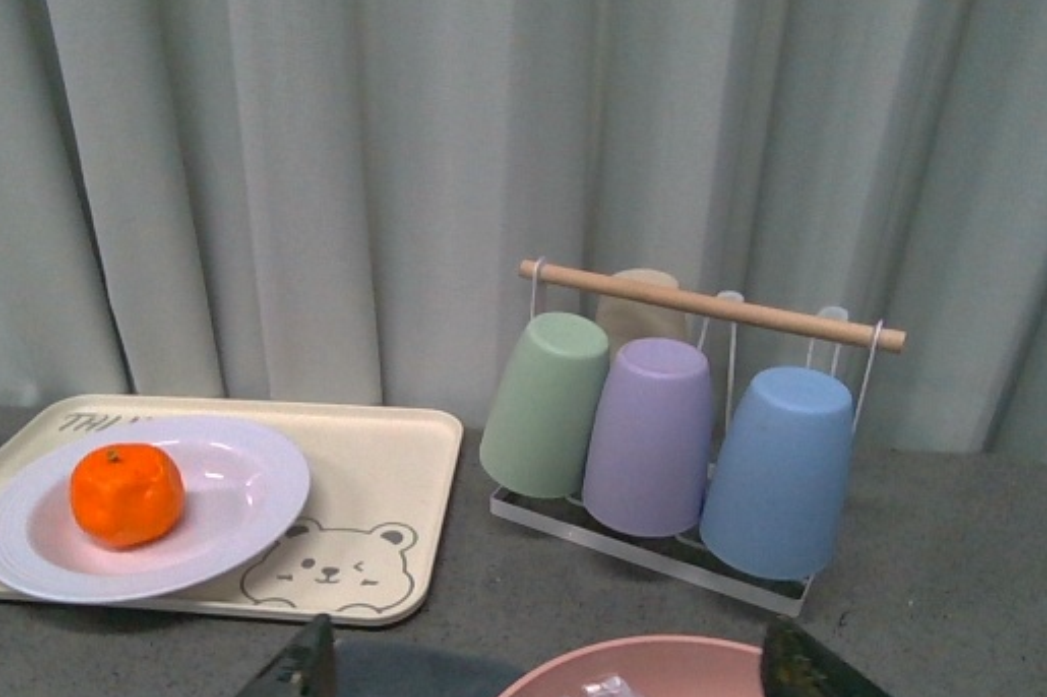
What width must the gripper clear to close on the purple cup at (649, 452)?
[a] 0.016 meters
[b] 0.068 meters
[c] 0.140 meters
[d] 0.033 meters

b

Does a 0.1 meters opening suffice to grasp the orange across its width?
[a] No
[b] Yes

b

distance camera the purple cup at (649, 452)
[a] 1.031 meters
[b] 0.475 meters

b

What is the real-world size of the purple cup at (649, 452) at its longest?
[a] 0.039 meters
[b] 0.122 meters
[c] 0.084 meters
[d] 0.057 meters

b

